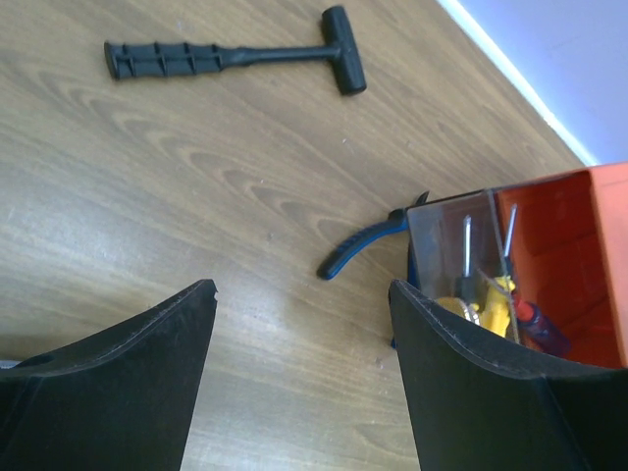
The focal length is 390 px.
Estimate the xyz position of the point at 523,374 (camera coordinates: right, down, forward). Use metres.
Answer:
(0.033, 0.021, 0.061)

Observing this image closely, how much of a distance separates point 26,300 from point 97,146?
9.9cm

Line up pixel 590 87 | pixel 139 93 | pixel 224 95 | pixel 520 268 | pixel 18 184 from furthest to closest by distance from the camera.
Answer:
pixel 590 87 → pixel 520 268 → pixel 224 95 → pixel 139 93 → pixel 18 184

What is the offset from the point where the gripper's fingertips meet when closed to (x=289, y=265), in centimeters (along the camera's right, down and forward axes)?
(-1.4, 0.1, 15.2)

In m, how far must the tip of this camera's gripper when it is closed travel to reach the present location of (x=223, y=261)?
0.138

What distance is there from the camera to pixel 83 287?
8.94 inches

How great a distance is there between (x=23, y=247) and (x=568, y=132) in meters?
0.679

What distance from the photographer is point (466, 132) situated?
0.438 m

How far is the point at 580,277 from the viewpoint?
38.3 cm

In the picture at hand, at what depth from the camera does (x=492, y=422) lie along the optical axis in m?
0.064

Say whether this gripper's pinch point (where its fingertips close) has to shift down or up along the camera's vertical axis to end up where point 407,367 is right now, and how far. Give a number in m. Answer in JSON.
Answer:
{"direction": "down", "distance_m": 0.022}

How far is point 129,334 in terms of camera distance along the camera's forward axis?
9.1 cm

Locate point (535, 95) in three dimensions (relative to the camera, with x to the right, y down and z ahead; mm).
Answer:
(307, -203, 533)

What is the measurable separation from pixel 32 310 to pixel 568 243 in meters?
0.443

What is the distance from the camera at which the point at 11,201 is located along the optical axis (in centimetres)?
21.2

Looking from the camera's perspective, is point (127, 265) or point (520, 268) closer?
point (127, 265)

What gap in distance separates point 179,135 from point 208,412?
19.0cm

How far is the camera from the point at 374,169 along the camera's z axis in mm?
358

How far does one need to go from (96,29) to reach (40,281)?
16.1 cm

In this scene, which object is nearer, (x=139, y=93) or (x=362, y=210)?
(x=139, y=93)

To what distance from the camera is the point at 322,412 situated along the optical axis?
305 mm

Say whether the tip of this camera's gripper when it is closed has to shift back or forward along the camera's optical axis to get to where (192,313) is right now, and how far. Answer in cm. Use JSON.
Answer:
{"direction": "back", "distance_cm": 2.5}

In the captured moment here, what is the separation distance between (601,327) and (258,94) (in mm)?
381

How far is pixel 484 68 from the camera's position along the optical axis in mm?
471

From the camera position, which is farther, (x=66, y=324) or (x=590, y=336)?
(x=590, y=336)

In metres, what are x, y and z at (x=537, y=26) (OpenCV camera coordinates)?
(0.264, -0.255, 0.454)

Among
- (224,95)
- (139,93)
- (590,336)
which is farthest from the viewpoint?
(590,336)
